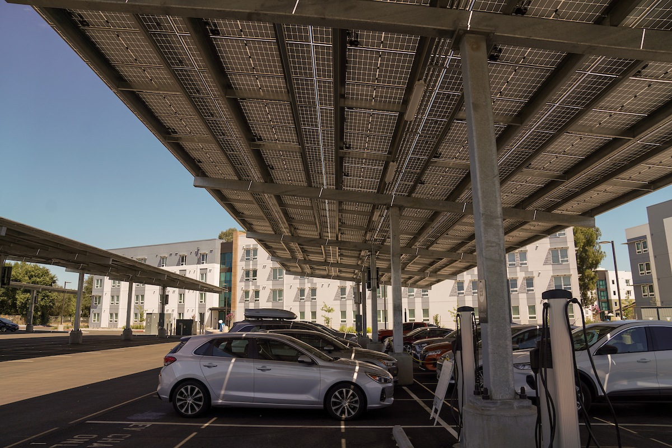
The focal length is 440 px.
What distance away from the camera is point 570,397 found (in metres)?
4.70

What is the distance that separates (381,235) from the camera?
24672mm

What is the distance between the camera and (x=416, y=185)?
15.5m

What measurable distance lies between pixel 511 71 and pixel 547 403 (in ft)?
21.7

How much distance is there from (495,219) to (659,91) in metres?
6.20

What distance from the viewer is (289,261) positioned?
35.8 meters

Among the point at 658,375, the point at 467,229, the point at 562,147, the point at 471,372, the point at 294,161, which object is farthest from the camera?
the point at 467,229

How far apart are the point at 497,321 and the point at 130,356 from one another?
21.2 metres

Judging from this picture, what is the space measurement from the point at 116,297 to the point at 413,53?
7415cm

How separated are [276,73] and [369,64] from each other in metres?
2.08

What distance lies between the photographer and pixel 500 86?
945cm

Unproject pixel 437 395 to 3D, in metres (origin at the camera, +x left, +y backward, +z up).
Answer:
(-1.69, -7.43, -2.88)

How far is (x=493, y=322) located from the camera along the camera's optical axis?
6.04m

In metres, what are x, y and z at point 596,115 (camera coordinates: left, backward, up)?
(-6.13, -10.42, 2.56)

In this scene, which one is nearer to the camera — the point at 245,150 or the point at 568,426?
the point at 568,426

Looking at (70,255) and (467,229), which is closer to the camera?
(467,229)

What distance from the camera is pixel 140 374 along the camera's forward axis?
1494 centimetres

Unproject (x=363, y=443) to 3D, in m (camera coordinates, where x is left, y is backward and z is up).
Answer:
(-0.43, -6.85, -3.39)

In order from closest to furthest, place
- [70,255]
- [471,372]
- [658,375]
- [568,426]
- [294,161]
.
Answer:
[568,426]
[471,372]
[658,375]
[294,161]
[70,255]

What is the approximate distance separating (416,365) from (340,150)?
11.7m

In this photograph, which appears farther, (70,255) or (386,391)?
(70,255)

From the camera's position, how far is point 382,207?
62.6 feet

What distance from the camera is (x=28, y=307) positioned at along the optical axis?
7075 cm
